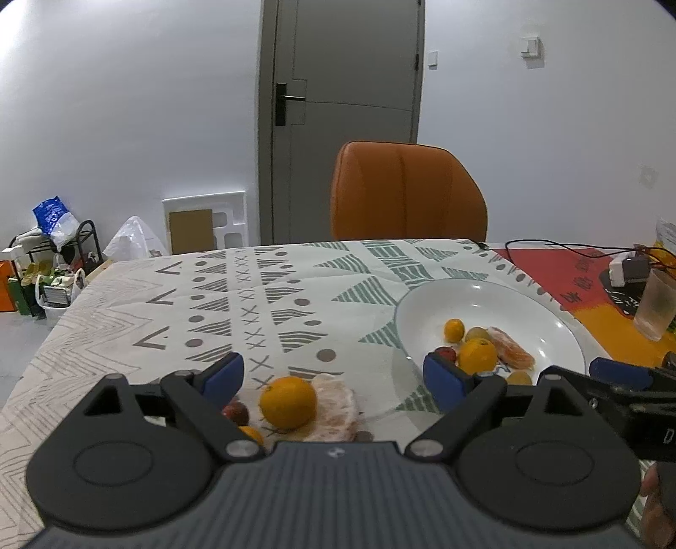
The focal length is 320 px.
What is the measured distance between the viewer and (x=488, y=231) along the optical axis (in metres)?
1.205

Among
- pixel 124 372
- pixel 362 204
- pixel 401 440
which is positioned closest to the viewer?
pixel 401 440

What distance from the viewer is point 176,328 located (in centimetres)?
30.6

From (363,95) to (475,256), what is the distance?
4.432 feet

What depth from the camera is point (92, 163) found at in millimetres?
1233

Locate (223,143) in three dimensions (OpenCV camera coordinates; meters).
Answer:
(-0.569, -0.705, 1.418)

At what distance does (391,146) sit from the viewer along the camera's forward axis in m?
0.791

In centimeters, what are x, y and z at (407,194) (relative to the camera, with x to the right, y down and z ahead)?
(19.3, -23.6, 80.7)

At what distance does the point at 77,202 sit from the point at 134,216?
0.447 m

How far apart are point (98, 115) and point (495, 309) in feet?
6.147

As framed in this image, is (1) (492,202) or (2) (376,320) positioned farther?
(1) (492,202)

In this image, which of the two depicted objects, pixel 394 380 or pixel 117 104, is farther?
pixel 117 104

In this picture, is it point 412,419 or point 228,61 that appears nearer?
point 412,419

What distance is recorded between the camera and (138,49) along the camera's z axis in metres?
1.019

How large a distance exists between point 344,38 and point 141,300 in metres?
1.622

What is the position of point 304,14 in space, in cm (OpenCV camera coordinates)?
(-15.7, -136.8, 115.9)

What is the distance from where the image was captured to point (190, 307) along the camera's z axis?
34.4 centimetres

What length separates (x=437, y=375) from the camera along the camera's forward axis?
0.408 ft

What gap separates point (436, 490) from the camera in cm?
4.4

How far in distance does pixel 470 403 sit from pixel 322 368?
0.686 feet

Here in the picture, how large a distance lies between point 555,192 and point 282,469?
1.127 m

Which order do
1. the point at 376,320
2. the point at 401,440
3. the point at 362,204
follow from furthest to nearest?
the point at 362,204 > the point at 376,320 > the point at 401,440

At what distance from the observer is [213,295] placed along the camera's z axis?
1.215 feet
